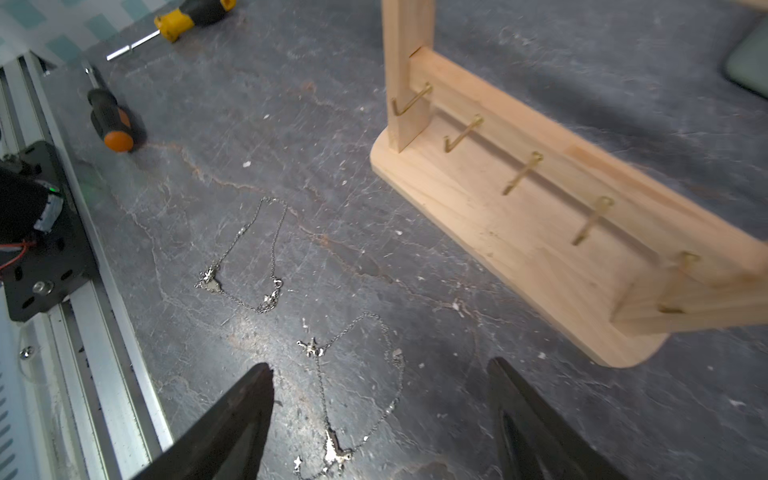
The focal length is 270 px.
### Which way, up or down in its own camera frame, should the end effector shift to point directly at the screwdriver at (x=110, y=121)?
Up

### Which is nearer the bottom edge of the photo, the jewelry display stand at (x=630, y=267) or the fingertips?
The fingertips

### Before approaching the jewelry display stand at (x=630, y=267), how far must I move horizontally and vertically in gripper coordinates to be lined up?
7.4 inches right; 0.9 inches down

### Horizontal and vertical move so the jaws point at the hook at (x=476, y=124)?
2.4 inches right; 2.7 inches up

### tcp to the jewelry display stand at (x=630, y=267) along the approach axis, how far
Approx. 4.2 inches

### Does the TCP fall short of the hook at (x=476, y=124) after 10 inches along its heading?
No

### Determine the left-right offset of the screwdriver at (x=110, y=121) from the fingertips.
11.3 inches left

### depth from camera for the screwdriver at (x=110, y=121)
Approx. 11.2 inches

